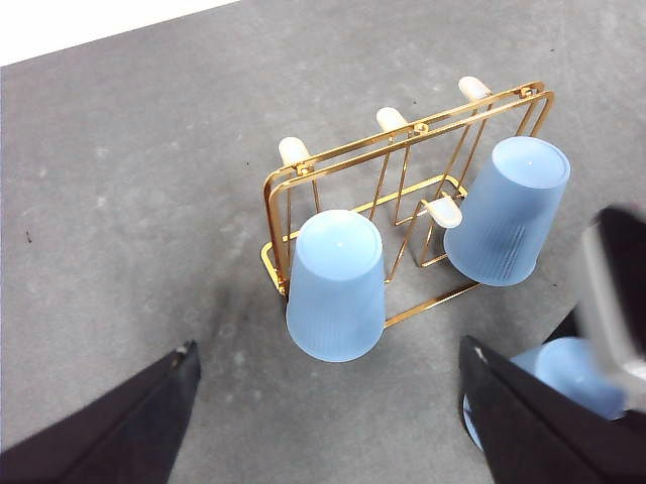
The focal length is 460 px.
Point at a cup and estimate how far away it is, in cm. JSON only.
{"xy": [337, 291], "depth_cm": 28.5}
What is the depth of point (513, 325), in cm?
43.1
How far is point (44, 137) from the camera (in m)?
0.534
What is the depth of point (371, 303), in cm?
30.8
